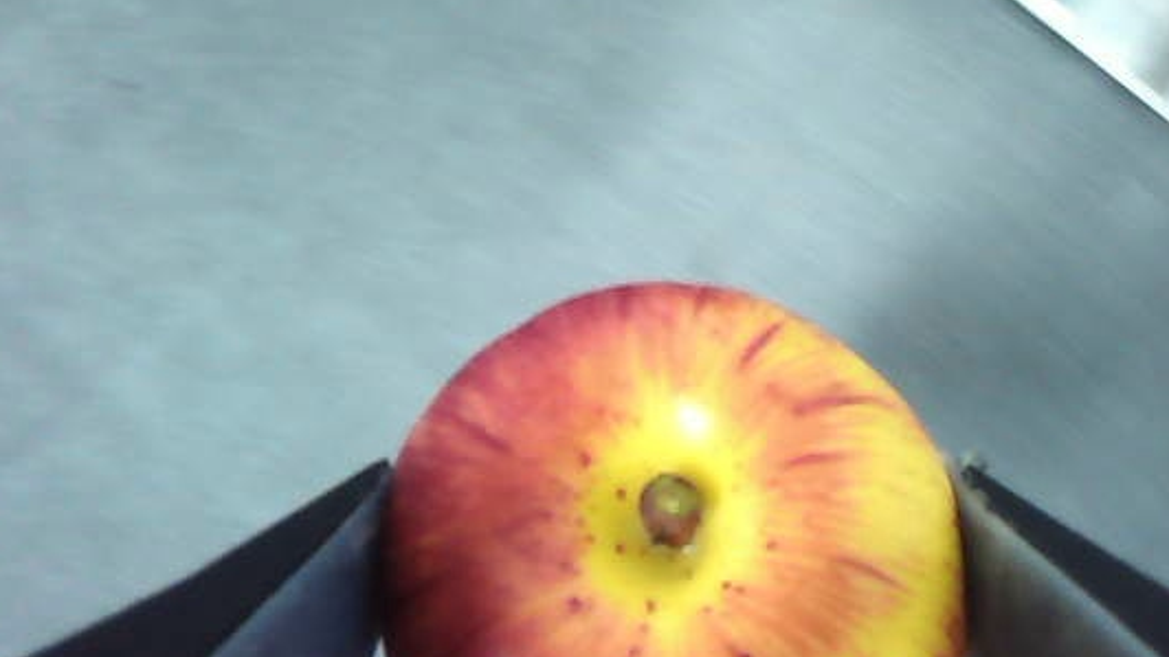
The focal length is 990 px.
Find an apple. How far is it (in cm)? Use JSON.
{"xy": [673, 524], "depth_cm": 10.4}
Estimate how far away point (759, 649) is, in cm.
10.0
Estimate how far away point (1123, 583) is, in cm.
9.8
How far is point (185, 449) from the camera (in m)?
0.302
